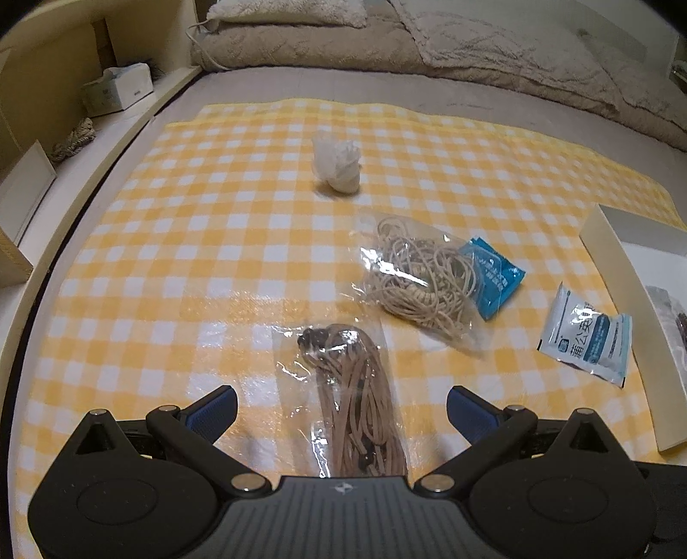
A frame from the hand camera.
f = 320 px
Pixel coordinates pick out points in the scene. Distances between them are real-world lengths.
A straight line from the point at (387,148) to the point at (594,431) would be 39.7 centimetres long.
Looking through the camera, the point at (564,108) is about 57.9 centimetres away.
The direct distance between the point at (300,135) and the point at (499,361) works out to 35.8 centimetres.
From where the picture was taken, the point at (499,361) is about 22.2 centimetres away.
